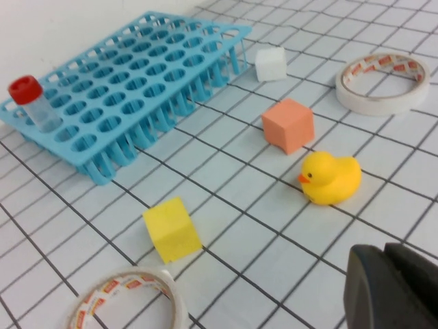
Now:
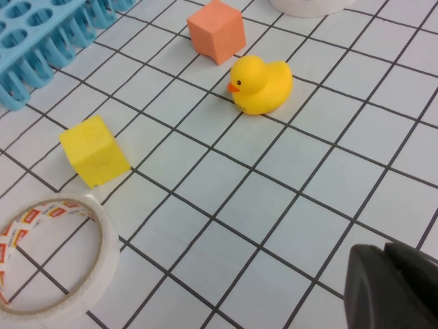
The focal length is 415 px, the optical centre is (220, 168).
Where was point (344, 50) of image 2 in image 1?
[411, 148]
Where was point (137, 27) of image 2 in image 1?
[213, 116]
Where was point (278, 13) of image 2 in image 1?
[345, 110]
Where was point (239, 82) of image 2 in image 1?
[310, 175]
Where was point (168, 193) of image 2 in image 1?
[236, 275]
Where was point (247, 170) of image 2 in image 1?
[315, 259]
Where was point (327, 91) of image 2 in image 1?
[395, 187]
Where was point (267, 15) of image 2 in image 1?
[335, 111]
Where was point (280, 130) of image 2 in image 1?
[348, 222]
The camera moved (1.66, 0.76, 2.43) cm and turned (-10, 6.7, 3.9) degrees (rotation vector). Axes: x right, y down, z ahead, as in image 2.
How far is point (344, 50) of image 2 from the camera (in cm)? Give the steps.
Same point in image 1: (411, 148)
Lens distortion: small
With the camera's turn undone = (411, 148) rotated by (10, -6.7, -3.9) degrees = (355, 65)
Parallax in y = 65 - 50 = 15 px
Pixels from centre = 65 - 168 = -103 px
Depth = (focal length * move down - pixels from centre * move ahead) / parallax = (415 * 0.76 - (-103) * 2.43) / 15 = (315.4 - (-250.29)) / 15 = 565.69 / 15 = 37.7 cm
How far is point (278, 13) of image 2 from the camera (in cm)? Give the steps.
Same point in image 1: (345, 110)
Lens distortion: small
With the camera's turn undone = (345, 110) rotated by (10, -6.7, -3.9) degrees = (291, 29)
Parallax in y = 29 - 13 = 16 px
Pixels from centre = 29 - 168 = -139 px
Depth = (focal length * move down - pixels from centre * move ahead) / parallax = (415 * 0.76 - (-139) * 2.43) / 16 = (315.4 - (-337.77)) / 16 = 653.17 / 16 = 40.8 cm
